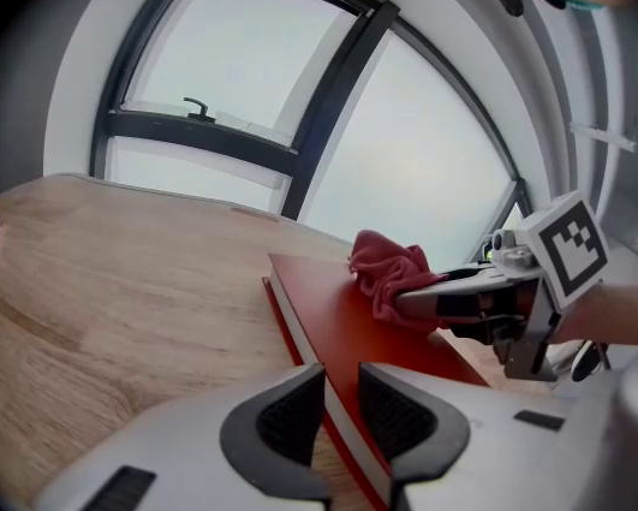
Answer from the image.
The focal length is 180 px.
Can you see whether the spot at (355, 215) or the spot at (410, 265) is farther from the camera?
A. the spot at (355, 215) B. the spot at (410, 265)
Answer:
A
The spot at (328, 319) closer than the spot at (428, 147)?
A. No B. Yes
Answer:
B
the spot at (258, 367) or the spot at (338, 321) nearer to camera
A. the spot at (258, 367) B. the spot at (338, 321)
Answer:
A
